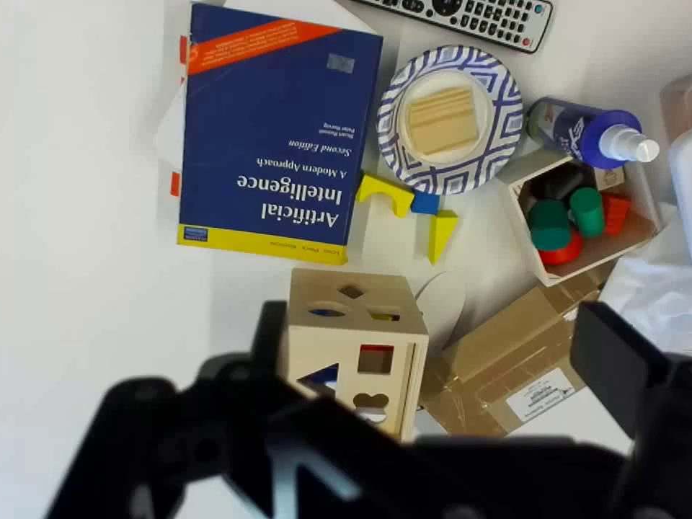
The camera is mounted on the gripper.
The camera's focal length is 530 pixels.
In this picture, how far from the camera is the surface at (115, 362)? From the lens, the surface at (115, 362) is about 66.2 centimeters away.
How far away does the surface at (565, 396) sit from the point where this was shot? The surface at (565, 396) lies at roughly 65.3 centimeters from the camera.
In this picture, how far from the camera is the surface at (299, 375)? Looking through the camera, the surface at (299, 375) is about 54.3 centimeters away.
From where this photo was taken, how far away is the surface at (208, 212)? The surface at (208, 212) is at a depth of 55.5 centimeters.
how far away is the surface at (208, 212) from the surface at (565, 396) In the real scene, the surface at (565, 396) and the surface at (208, 212) are separated by 47.6 centimeters, point to point.
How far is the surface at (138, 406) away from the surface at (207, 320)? The distance of the surface at (138, 406) from the surface at (207, 320) is about 56.5 centimeters.
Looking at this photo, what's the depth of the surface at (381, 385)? The surface at (381, 385) sits 55.5 centimeters from the camera.
